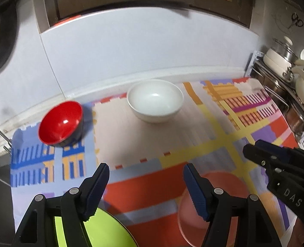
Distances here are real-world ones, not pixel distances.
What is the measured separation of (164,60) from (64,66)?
0.854ft

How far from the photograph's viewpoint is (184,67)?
37.0 centimetres

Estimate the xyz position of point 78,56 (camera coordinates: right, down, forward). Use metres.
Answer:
(-0.166, -0.157, 0.239)

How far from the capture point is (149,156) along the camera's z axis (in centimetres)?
24.5

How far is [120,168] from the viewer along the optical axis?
8.98 inches

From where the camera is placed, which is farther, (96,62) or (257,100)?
(257,100)

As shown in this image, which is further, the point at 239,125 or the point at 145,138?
the point at 239,125

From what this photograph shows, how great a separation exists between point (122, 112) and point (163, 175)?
174 mm

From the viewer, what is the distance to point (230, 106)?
1.131 feet

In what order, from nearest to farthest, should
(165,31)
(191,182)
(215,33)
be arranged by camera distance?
1. (191,182)
2. (165,31)
3. (215,33)

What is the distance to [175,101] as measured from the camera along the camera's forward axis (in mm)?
309

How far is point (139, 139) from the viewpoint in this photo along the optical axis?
0.269m

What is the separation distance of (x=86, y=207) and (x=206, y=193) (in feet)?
0.240

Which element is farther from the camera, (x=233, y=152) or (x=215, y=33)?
(x=215, y=33)

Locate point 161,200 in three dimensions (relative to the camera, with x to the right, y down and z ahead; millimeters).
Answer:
(18, 127, 193)

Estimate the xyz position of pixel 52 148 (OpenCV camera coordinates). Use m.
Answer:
(-0.240, 0.056, 0.246)

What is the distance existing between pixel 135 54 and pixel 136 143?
21.4 centimetres

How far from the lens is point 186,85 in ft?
1.252

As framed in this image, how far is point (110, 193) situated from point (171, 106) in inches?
9.26

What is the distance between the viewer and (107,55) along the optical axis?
27.0 cm

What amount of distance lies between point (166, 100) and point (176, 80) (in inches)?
3.67

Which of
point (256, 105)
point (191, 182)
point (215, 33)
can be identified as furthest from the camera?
point (256, 105)

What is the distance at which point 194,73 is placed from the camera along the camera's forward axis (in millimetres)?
379
